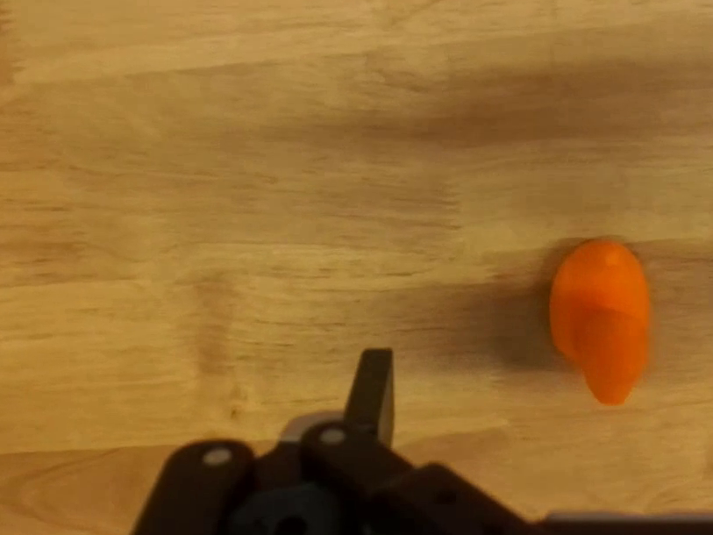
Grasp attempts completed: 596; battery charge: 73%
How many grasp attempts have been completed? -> A total of 596 grasp attempts have been completed.
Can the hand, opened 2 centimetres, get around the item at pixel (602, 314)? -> No
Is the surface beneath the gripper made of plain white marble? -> No, the surface has the appearance of wood with a visible grain.
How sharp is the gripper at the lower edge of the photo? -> Somewhat blurry.
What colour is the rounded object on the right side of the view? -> The rounded object is orange.
